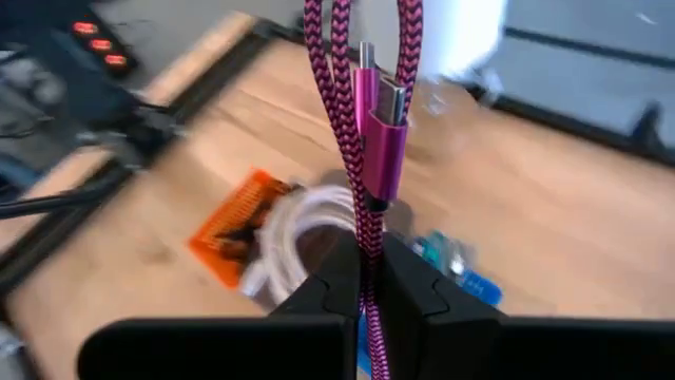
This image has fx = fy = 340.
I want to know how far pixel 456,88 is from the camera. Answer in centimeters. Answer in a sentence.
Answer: Pixel 456,88 has a depth from the camera of 54.2 cm.
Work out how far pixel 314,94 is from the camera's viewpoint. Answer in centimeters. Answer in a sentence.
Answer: The distance from the camera to pixel 314,94 is 65.9 cm.
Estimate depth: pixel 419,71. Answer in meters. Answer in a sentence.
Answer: The camera sees pixel 419,71 at a depth of 0.376 m.
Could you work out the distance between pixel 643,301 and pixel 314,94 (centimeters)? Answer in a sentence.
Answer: In the real scene, pixel 643,301 and pixel 314,94 are separated by 56.4 cm, point to point.
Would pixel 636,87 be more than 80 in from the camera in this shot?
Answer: no
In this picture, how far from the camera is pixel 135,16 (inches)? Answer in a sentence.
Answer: The z-distance from the camera to pixel 135,16 is 111.2 in.
